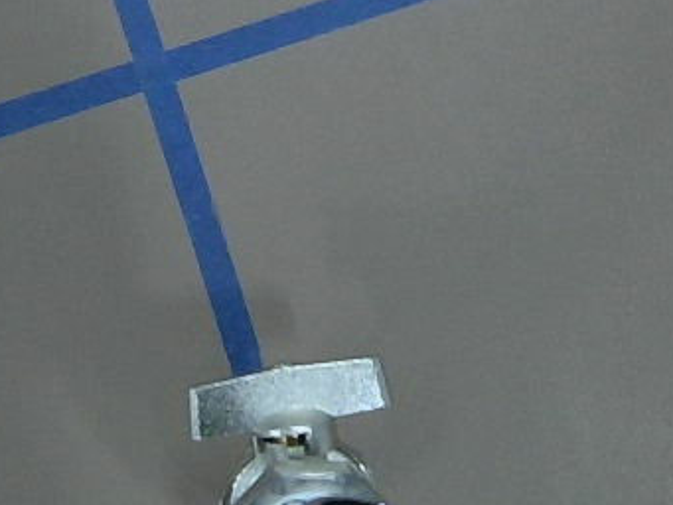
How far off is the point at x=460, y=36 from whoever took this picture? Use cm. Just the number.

27.7

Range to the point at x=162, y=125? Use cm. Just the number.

27.0

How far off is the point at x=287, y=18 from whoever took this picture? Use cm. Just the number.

27.2

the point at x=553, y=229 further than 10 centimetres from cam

Yes

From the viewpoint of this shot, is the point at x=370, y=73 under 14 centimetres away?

No

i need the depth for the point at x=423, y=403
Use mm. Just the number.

278

